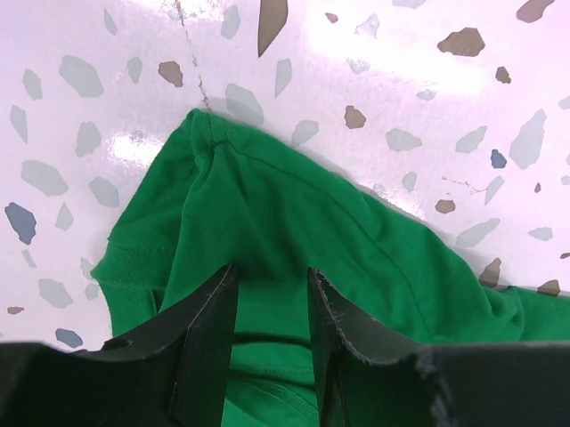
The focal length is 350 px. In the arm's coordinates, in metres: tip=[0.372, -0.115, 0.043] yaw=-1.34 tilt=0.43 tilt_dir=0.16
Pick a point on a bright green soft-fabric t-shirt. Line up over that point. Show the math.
Bright green soft-fabric t-shirt: pixel (226, 196)
Spot straight below the gripper: (271, 256)
Offset right in the picture ≈ -0.019 m
Offset up in the picture ≈ 0.030 m
Picture right, in the arm's axes = (cos(yaw), sin(yaw)) = (cos(-1.34), sin(-1.34)) = (0.229, -0.973)
Picture up, in the arm's axes = (-sin(yaw), cos(yaw)) = (0.973, 0.229)
Move = offset right * picture right + offset up * picture up = -0.019 * (0.229, -0.973) + 0.030 * (0.973, 0.229) = (0.025, 0.025) m
New position = tip + move = (0.372, -0.115) + (0.025, 0.025) = (0.397, -0.090) m
Distance to move = sqrt(0.025^2 + 0.025^2) = 0.035 m
Lined up already (within 0.02 m)? 0.035 >= 0.02, so no
